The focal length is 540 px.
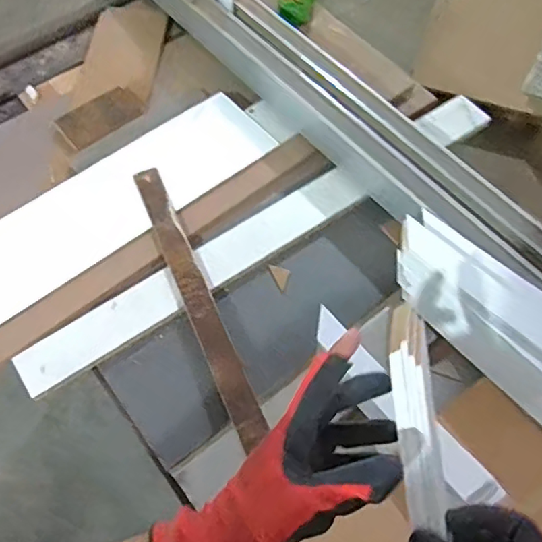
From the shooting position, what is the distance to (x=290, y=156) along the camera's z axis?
32.67 inches

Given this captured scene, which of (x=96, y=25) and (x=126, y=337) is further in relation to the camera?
(x=96, y=25)

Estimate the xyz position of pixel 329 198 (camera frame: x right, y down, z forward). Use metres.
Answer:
(0.083, -0.102, 0.791)

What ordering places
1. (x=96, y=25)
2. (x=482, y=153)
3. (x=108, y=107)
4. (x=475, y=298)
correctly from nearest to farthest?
1. (x=475, y=298)
2. (x=108, y=107)
3. (x=96, y=25)
4. (x=482, y=153)

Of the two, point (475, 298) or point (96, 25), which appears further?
point (96, 25)

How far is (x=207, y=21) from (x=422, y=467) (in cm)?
79.0

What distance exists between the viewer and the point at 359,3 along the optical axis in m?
2.283

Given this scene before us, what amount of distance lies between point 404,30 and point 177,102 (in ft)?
5.055

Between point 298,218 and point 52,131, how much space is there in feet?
1.351

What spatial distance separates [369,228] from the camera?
0.781 metres

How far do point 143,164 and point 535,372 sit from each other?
0.579 meters

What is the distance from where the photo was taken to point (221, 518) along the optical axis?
0.342 meters

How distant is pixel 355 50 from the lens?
38.94 inches

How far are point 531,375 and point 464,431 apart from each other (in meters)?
0.101

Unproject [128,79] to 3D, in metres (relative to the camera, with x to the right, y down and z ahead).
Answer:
(-0.241, -0.319, 0.915)

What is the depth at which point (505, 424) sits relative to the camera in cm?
62.4

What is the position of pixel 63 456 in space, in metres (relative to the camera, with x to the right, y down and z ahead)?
(-0.597, 0.533, 1.482)

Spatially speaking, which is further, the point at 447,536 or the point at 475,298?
the point at 475,298

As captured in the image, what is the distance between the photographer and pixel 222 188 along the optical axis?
0.798 meters

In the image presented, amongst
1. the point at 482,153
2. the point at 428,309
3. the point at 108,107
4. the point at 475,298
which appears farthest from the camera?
the point at 482,153

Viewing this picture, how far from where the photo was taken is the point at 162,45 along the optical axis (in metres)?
0.960

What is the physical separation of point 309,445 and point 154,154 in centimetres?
56.9

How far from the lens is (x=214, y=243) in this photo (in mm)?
757
